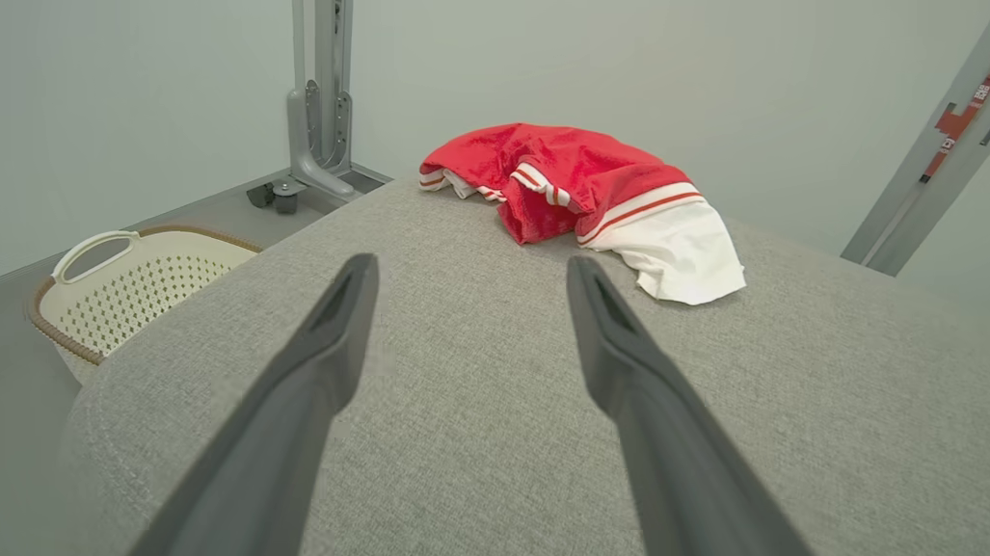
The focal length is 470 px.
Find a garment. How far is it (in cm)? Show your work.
Position in the image: (644, 191)
Edge pixels: (447, 143), (736, 258)
Size in pixels = √((736 - 447)² + (258 - 143)²) = 311 px
Physical size ≈ 25.5 cm
Depth = focal length × physical size / size in pixels = 470 × 25.5 / 311 = 38.5 cm
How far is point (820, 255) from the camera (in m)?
0.440
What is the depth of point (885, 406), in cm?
27.0
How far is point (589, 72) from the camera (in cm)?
78.7
